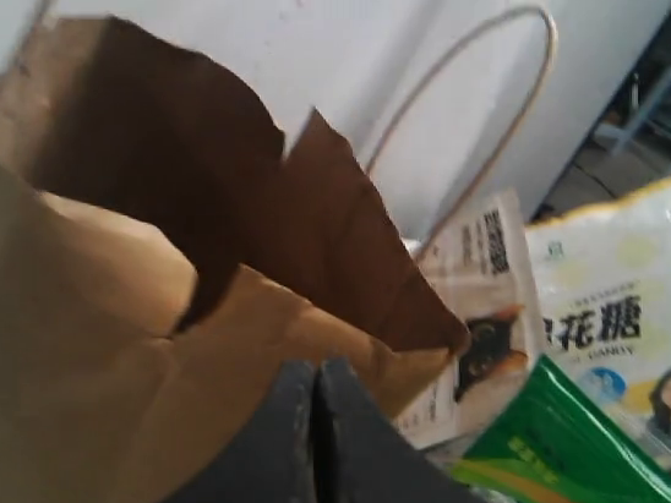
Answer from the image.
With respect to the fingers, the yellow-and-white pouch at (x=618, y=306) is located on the right.
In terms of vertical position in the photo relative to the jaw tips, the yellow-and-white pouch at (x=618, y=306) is further up.
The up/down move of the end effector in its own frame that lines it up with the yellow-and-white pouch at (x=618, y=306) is 9.3 cm down.
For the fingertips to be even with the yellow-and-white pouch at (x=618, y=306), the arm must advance 26.4 cm.
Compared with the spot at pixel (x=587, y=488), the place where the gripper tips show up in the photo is higher.
